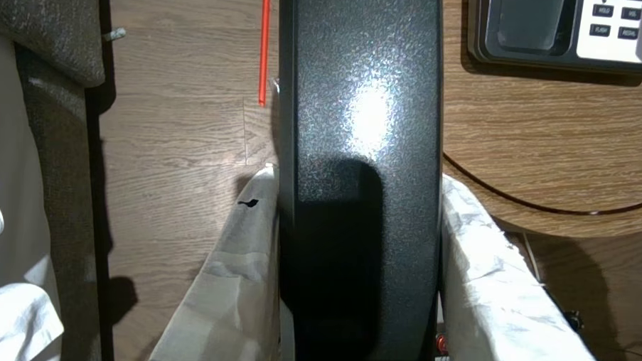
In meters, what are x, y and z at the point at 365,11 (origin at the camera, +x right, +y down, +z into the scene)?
(0.011, -0.041, 0.116)

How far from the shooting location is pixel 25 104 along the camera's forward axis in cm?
52.4

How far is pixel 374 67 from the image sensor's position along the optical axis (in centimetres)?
11.6

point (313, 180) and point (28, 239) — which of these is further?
point (28, 239)

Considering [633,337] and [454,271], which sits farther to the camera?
[633,337]

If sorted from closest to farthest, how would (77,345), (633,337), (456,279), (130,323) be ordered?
1. (456,279)
2. (77,345)
3. (130,323)
4. (633,337)

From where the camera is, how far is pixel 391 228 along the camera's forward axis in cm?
11.4

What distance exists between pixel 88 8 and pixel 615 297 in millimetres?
1213

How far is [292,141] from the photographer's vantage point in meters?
0.114

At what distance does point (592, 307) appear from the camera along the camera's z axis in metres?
1.053

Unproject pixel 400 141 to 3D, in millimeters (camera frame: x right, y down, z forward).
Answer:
(19, -9, 115)

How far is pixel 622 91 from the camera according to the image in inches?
15.09

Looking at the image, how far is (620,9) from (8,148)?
21.43 inches

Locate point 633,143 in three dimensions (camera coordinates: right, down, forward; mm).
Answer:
(254, -30, 381)

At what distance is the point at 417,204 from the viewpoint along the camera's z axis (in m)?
0.115

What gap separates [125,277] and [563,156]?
757 millimetres

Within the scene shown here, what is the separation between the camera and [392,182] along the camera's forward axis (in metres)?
0.115

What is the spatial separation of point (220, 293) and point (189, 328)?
1.0cm

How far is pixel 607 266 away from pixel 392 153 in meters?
1.172

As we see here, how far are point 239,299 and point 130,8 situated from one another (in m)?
0.949

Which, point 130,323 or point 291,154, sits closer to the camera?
point 291,154

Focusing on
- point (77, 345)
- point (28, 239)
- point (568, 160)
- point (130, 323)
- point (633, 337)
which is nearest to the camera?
point (568, 160)

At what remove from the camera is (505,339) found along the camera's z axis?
0.251ft
